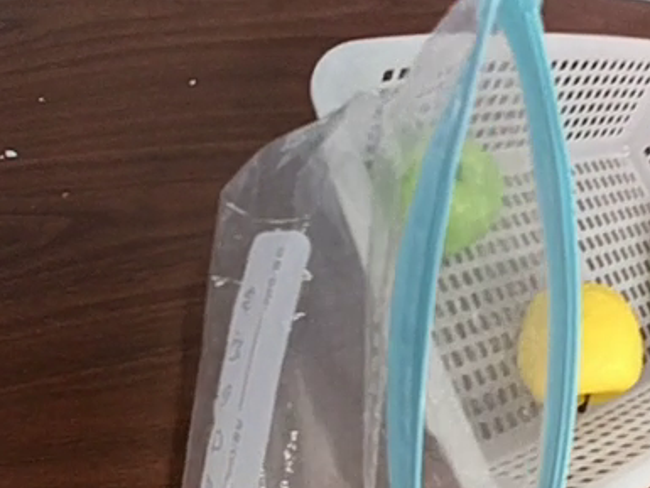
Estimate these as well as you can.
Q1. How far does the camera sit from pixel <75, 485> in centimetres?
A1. 26.6

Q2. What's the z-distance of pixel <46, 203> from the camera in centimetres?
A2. 33.2

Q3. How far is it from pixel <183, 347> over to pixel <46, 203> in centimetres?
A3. 12.8

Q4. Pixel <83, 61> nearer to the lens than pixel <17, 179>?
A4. no

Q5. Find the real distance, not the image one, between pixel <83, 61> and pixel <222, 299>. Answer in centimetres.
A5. 21.4

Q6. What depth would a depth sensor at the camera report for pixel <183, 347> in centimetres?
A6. 31.2

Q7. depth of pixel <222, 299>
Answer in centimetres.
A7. 32.3

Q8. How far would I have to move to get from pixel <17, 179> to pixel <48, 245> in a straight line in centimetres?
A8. 5.4

